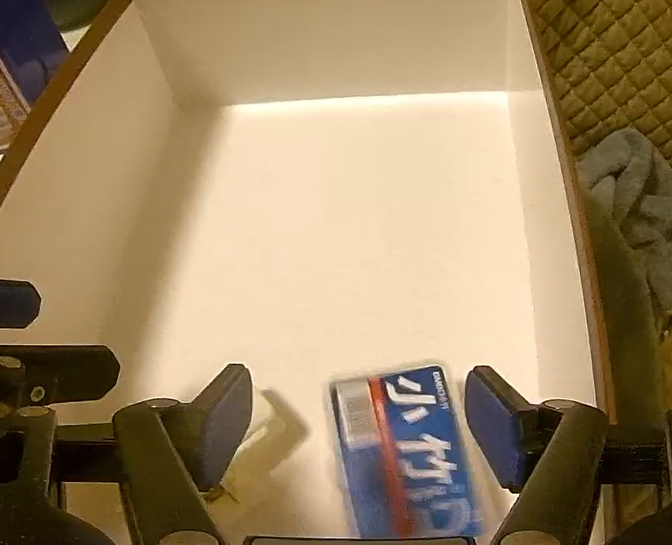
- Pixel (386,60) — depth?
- 14.3 in, roughly.
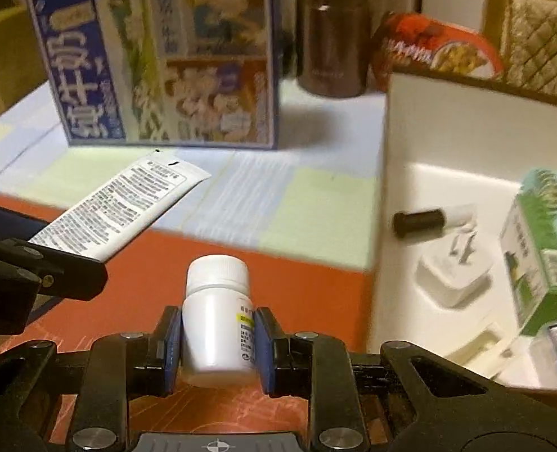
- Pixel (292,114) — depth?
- 21.8 in, roughly.
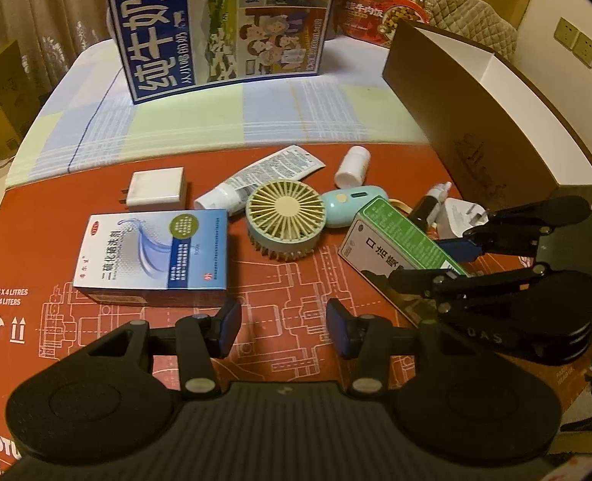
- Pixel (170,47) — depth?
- 10.4 in, roughly.
